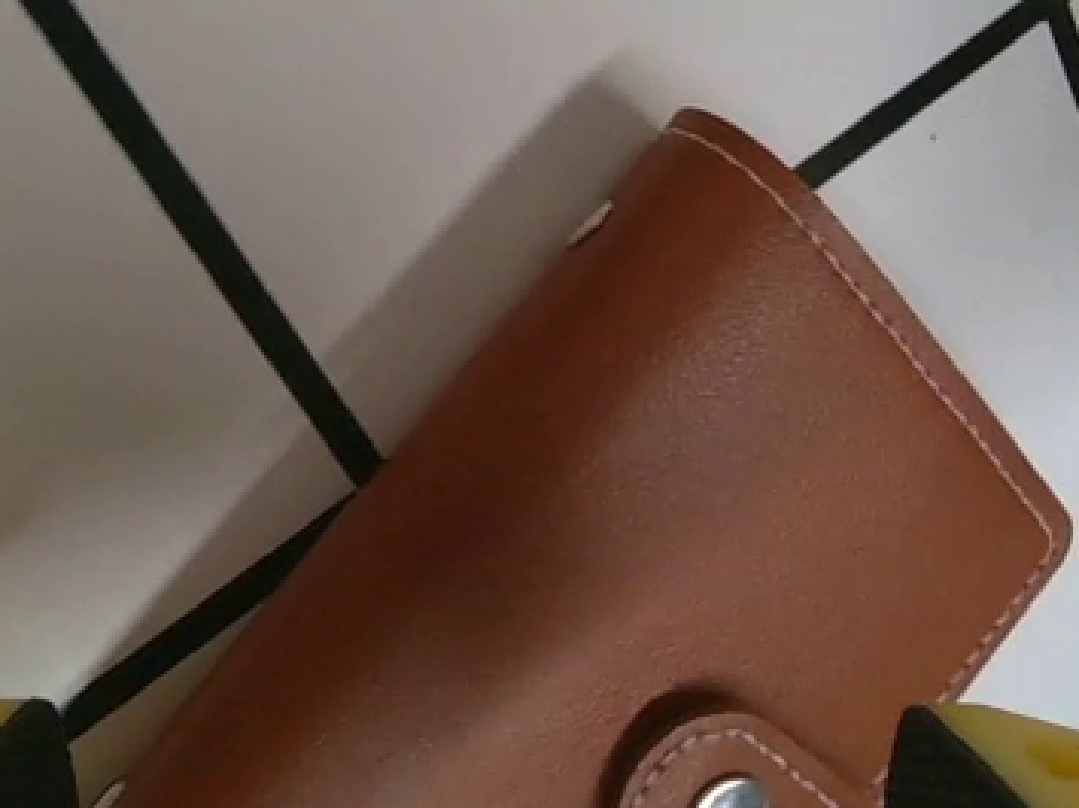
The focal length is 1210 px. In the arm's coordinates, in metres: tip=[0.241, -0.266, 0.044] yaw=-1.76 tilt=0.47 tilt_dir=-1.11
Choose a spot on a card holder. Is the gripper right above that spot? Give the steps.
Card holder: at (682, 496)
Spot straight below the gripper: (396, 648)
Offset right in the image: about 0.029 m
Offset up in the image: about 0.012 m
Image right, in the arm's axes = (cos(yaw), sin(yaw)) = (cos(-1.76), sin(-1.76)) = (-0.188, -0.982)
Image up, in the arm's axes = (-sin(yaw), cos(yaw)) = (0.982, -0.188)
Move = offset right * image right + offset up * image up = 0.029 * (-0.188, -0.982) + 0.012 * (0.982, -0.188) = (0.006, -0.031) m
Goal = tip + move = (0.241, -0.266) + (0.006, -0.031) = (0.247, -0.297) m
Length of the move = sqrt(0.006^2 + (-0.031)^2) = 0.032 m
Lined up (within 0.02 m)? 0.032 >= 0.02, so no
